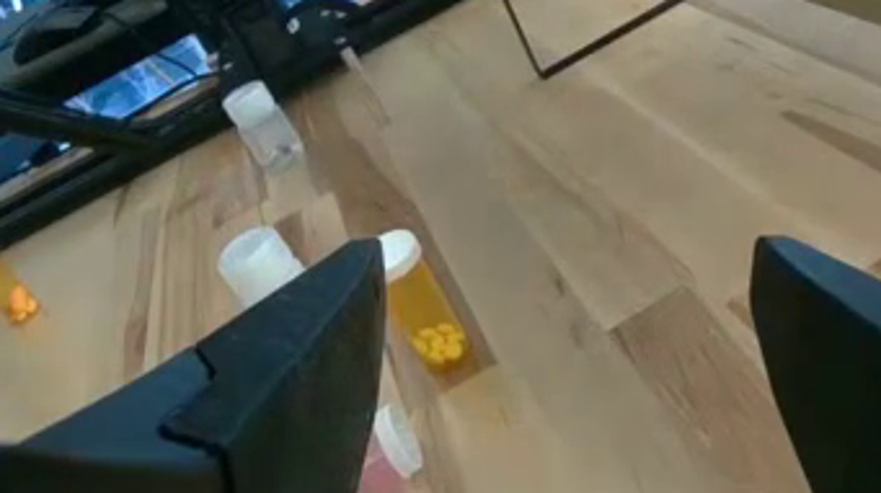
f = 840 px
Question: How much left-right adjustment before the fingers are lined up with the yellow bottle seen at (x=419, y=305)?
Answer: Best guess: 4.5 cm left.

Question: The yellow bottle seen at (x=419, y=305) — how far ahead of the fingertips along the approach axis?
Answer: 19.8 cm along the approach axis.

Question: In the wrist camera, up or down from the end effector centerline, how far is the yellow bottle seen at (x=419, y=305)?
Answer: Should be 13.2 cm down.

